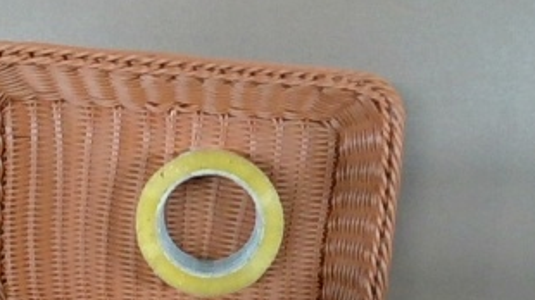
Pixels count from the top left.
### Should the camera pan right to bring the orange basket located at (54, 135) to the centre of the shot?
no

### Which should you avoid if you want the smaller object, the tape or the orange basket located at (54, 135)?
the orange basket

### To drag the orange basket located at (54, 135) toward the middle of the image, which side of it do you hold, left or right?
right

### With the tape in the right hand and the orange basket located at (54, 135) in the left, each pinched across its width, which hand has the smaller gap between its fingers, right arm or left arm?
right arm

